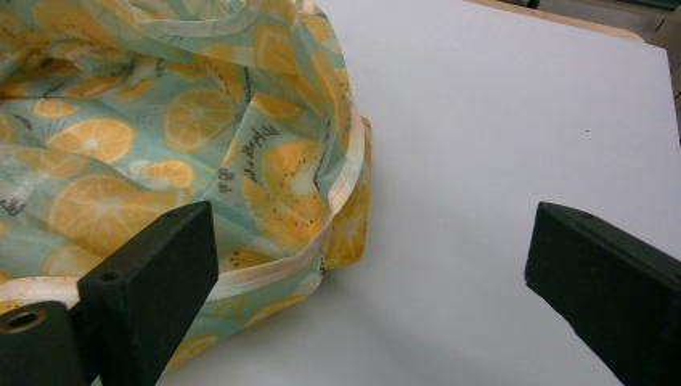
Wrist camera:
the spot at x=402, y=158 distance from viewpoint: 215 millimetres
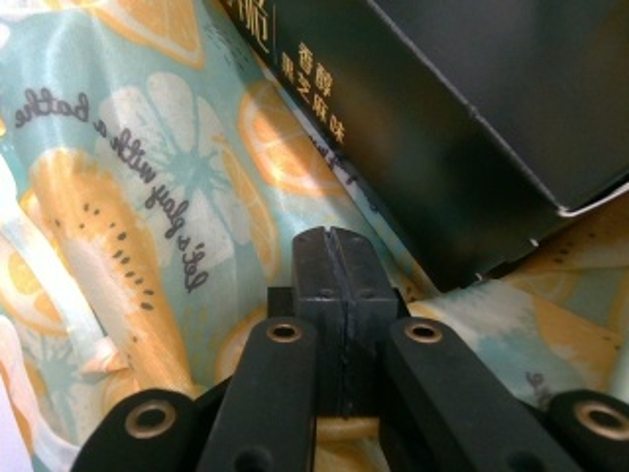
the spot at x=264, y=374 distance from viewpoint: 62 millimetres
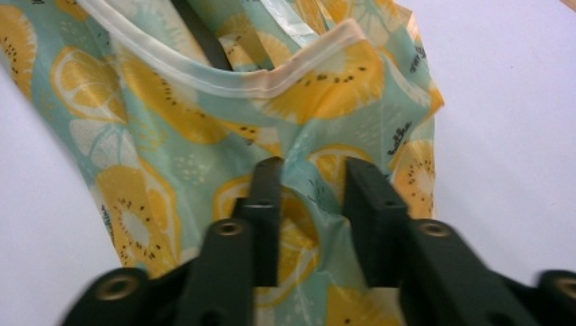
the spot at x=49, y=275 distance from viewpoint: 143 millimetres
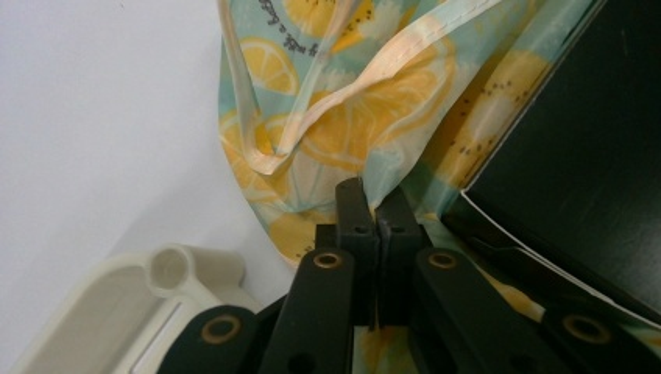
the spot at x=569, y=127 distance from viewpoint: 76 millimetres
